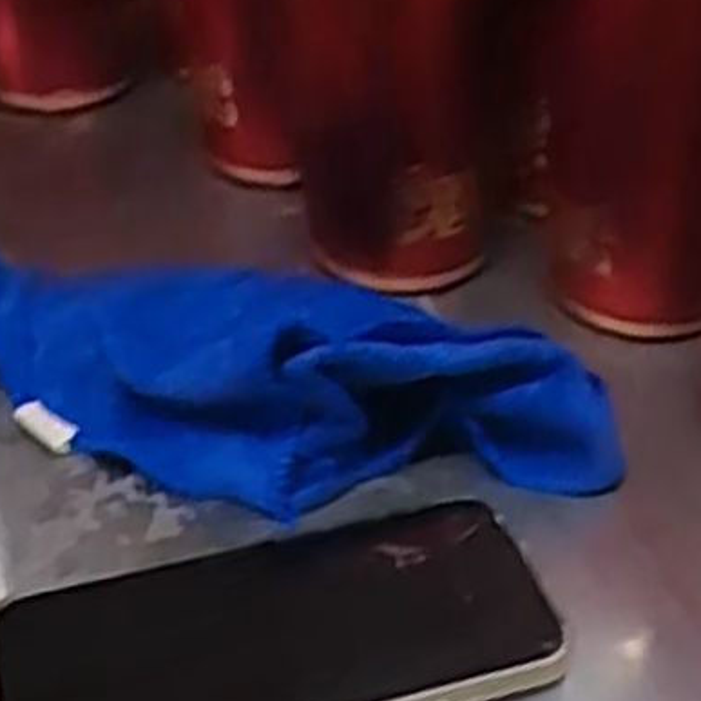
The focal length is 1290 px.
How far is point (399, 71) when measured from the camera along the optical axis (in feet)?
1.75

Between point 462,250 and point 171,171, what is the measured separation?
0.474ft

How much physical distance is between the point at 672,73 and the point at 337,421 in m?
0.17

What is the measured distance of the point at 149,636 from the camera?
0.36 metres

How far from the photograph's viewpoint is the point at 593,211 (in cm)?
46.3

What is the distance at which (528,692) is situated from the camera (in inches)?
13.75

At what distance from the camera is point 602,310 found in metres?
0.48

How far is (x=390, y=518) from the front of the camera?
395 mm

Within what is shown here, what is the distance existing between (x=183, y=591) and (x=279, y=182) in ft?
0.82

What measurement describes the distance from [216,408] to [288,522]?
4.3 cm

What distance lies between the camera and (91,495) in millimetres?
423

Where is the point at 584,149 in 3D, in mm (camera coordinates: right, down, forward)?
(87, -74, 483)

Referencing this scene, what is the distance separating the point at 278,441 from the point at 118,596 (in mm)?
71

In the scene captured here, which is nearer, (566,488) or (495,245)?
(566,488)

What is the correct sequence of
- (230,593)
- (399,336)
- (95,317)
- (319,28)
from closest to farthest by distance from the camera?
1. (230,593)
2. (399,336)
3. (95,317)
4. (319,28)

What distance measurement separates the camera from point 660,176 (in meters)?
0.47

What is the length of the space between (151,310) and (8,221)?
0.21 m

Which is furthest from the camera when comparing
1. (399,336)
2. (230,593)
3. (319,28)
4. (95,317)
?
(319,28)

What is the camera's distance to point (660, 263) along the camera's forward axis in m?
0.47

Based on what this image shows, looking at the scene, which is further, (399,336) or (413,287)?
(413,287)

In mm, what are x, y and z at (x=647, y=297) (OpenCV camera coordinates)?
(111, -20, 479)

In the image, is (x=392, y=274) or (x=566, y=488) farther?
(x=392, y=274)

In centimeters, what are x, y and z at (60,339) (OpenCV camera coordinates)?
(-10.3, -0.3, 47.2)
